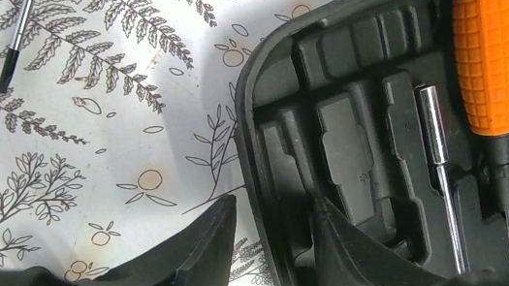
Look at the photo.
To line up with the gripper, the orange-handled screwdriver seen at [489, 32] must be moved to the left in this image.
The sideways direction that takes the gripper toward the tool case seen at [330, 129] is right.
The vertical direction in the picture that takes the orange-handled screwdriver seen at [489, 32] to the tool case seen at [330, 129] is down.
